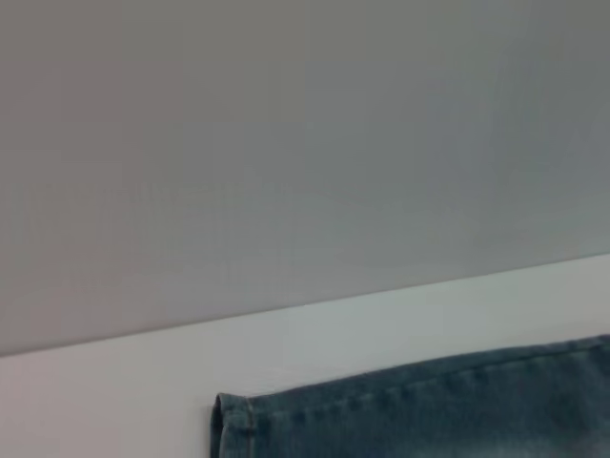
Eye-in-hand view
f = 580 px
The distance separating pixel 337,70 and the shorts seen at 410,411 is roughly 203 millimetres.
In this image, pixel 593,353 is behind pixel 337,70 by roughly 53 millimetres.
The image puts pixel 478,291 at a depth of 451 millimetres.
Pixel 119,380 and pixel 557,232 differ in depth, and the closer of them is pixel 119,380.
